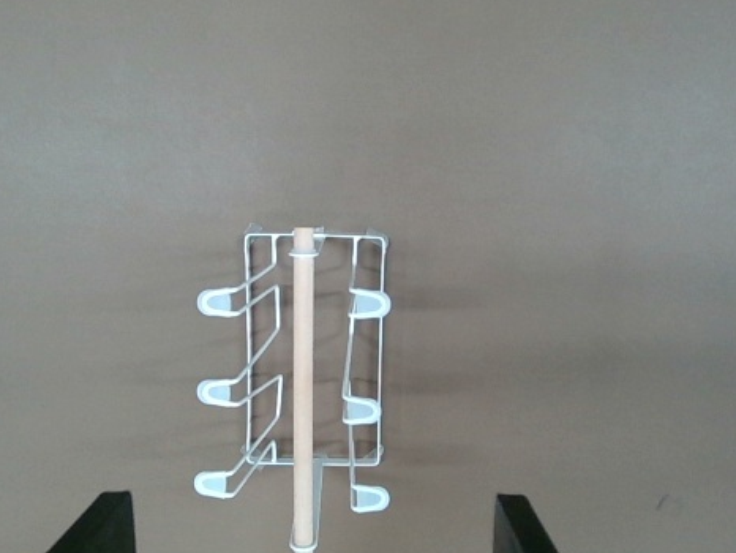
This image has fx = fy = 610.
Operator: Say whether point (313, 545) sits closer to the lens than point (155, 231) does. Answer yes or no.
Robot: yes
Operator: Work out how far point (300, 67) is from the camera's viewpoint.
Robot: 56.8 cm
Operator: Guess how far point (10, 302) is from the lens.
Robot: 58.4 cm
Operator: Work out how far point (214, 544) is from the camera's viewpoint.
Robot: 61.9 cm
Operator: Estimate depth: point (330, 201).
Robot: 58.2 cm
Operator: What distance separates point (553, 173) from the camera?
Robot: 58.5 cm
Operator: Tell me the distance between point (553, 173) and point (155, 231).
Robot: 38.2 cm
